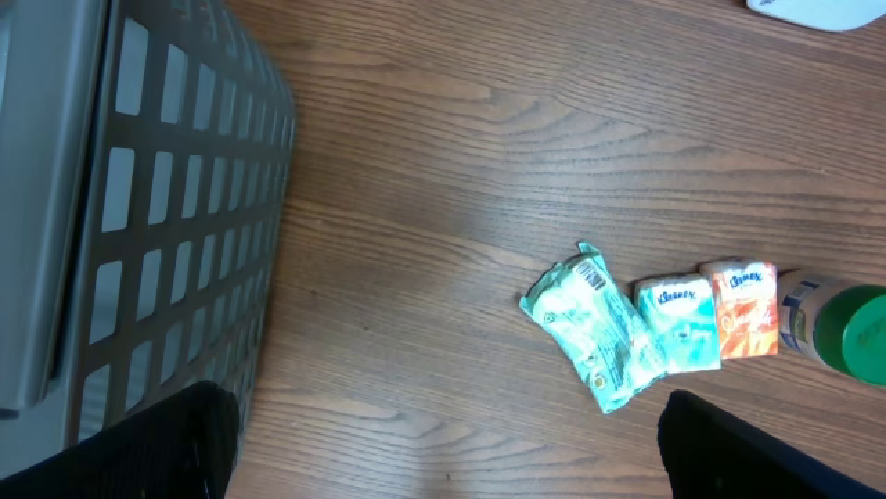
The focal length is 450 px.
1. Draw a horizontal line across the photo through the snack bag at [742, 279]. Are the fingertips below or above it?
below
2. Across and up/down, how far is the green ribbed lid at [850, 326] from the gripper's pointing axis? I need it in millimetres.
271 right; 103 down
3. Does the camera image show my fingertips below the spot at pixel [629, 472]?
no
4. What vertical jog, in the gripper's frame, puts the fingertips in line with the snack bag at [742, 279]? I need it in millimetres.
102 down
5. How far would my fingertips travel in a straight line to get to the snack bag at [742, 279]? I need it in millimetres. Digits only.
346
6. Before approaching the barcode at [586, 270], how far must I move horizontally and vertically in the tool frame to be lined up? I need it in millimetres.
112 right; 99 down
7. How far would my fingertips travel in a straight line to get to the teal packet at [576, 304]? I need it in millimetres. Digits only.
283
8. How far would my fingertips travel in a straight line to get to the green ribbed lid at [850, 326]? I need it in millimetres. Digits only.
339
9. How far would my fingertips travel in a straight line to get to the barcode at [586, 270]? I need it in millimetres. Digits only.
284
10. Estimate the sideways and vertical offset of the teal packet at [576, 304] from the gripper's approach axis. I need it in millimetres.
105 right; 123 down
